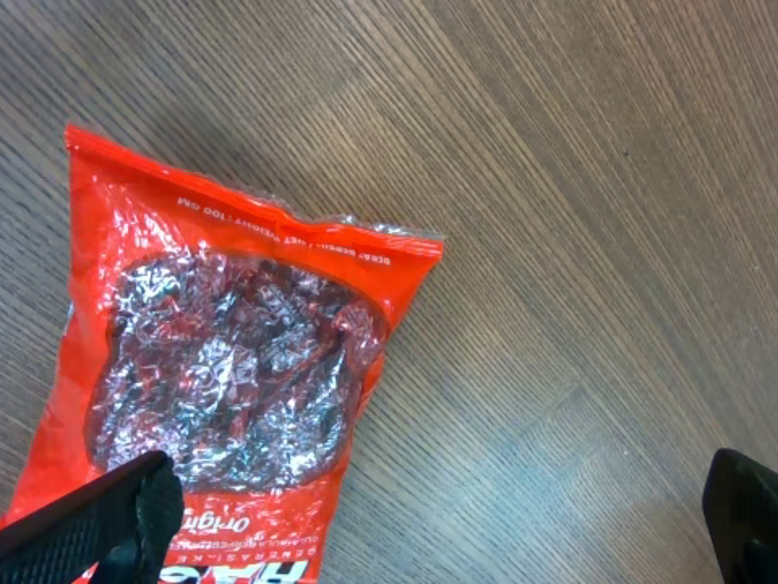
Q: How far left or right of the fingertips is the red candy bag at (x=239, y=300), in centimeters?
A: Something like 6 cm to the left.
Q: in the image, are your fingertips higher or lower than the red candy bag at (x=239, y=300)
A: In the image, the fingertips appear lower than the red candy bag at (x=239, y=300).
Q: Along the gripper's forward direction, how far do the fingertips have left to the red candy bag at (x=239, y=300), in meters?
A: Approx. 0.07 m.
